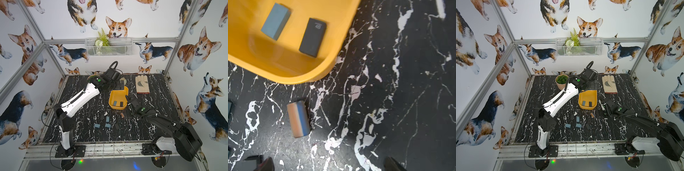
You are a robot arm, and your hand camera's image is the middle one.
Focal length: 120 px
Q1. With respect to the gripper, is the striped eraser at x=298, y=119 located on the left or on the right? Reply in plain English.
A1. Pretty sure it's left.

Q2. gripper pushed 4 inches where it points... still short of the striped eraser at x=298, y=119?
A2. No

